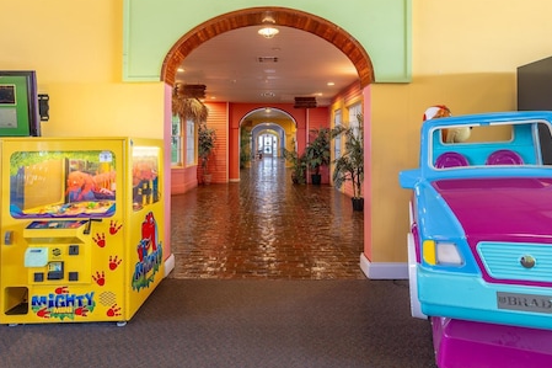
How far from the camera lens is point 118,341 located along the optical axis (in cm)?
259

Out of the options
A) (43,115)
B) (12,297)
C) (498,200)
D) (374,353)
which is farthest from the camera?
(43,115)

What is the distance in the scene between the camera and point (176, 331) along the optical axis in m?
2.72

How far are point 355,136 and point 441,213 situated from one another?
669 cm

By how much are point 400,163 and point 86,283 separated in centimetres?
311

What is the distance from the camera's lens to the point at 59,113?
376 centimetres

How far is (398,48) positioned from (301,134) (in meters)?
10.5

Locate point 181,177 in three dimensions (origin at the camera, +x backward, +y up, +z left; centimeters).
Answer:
(-1057, 20, 278)

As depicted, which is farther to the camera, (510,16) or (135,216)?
(510,16)

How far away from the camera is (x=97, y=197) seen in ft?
9.49

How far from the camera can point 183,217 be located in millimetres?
7051

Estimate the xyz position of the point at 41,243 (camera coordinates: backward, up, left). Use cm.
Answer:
(-273, -44, 176)

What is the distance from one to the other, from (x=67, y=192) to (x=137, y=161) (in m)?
0.60

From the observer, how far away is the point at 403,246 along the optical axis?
387 centimetres

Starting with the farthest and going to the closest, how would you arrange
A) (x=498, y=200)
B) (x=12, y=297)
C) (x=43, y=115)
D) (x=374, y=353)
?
(x=43, y=115)
(x=12, y=297)
(x=374, y=353)
(x=498, y=200)

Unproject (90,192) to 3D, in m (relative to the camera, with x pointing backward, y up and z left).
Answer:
(-2.91, -0.06, 1.50)

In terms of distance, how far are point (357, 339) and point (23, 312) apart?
2564mm

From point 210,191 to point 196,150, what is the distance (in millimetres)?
2118

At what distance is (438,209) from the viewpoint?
2042 millimetres

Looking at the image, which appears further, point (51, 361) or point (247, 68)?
point (247, 68)

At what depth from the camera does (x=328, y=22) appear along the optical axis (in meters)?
3.69

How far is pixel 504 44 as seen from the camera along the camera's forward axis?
12.5 ft

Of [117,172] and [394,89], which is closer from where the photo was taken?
[117,172]
